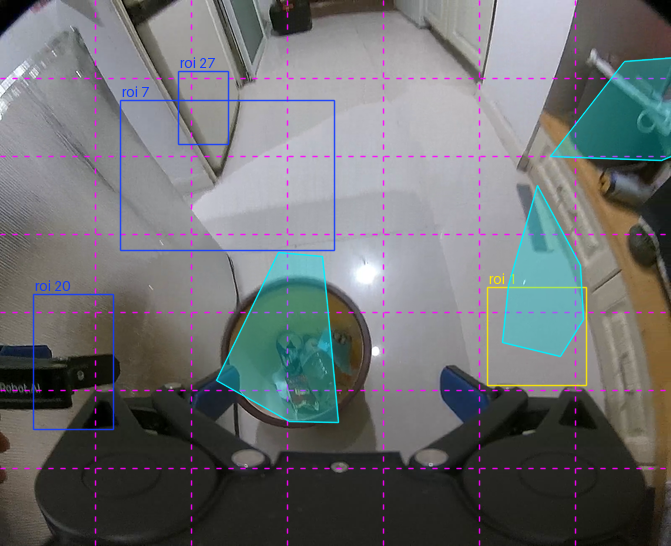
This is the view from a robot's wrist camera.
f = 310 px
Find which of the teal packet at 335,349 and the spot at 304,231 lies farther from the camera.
the spot at 304,231
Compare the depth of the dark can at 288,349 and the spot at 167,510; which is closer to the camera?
the spot at 167,510
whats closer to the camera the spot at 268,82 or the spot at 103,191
the spot at 103,191
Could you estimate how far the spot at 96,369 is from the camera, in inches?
10.4 inches
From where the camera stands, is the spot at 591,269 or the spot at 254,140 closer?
the spot at 591,269
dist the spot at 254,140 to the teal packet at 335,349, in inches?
35.0 inches
